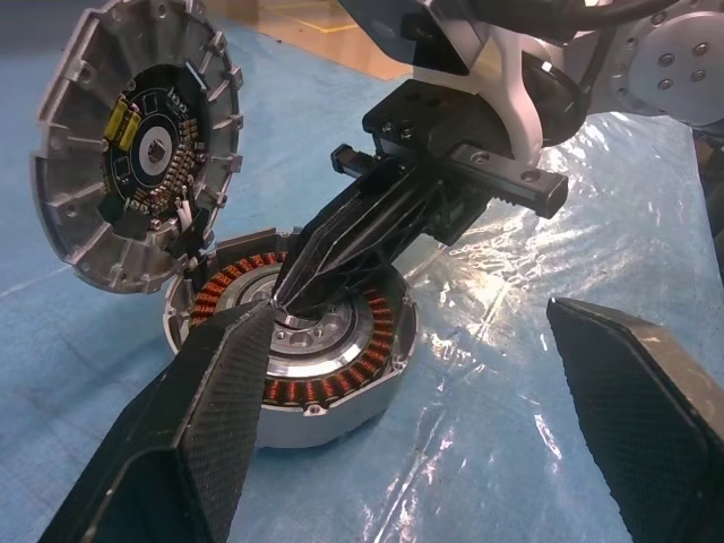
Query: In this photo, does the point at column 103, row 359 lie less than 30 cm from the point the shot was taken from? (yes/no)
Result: Yes.
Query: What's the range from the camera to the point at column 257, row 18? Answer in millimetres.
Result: The point at column 257, row 18 sits about 620 mm away.
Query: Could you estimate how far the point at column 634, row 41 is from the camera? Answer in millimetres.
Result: Maybe 192 mm.
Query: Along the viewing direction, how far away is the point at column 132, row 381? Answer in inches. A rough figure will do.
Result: I'd estimate 6 in.
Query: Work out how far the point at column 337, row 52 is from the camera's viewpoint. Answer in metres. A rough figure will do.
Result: Approximately 0.56 m.
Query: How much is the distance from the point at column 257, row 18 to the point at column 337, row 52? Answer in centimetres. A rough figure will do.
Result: My estimate is 15 cm.
